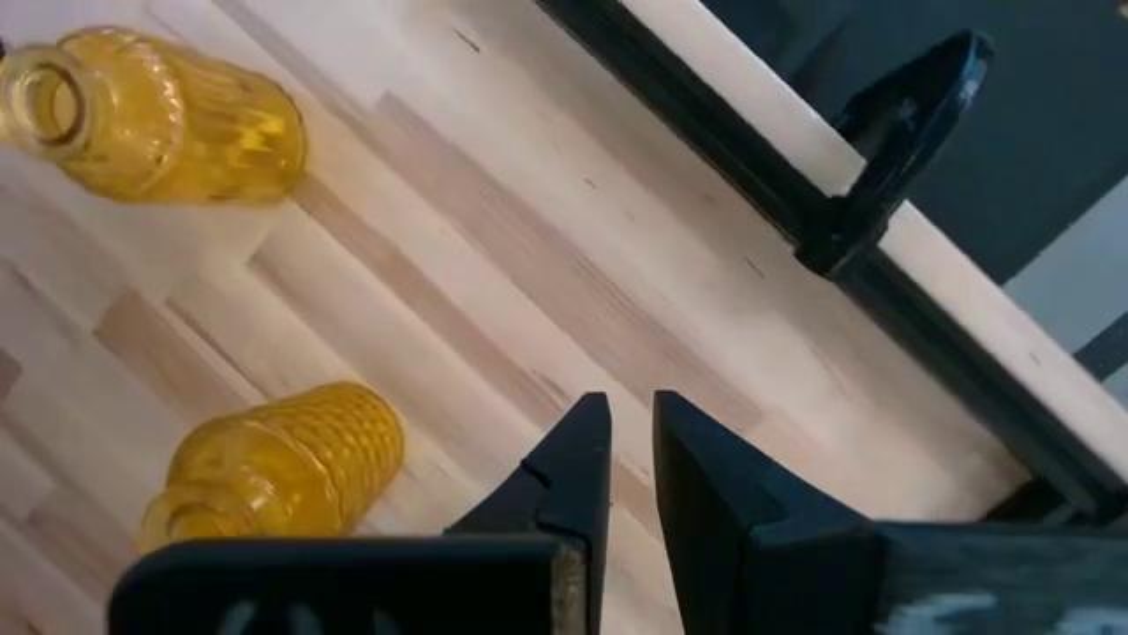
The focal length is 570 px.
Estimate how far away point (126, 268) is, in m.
0.292
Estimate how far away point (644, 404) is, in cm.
26.7
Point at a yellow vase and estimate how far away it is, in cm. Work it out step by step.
Position in the image: (166, 126)
Endpoints: (150, 199), (155, 39)
Apparent span = √((155 - 150)² + (199 - 39)²) = 160 px
True span ≈ 5.5 cm
Distance = focal length · true span / apparent span = 570 · 5.5 / 160 = 19.6 cm
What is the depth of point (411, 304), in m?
0.274
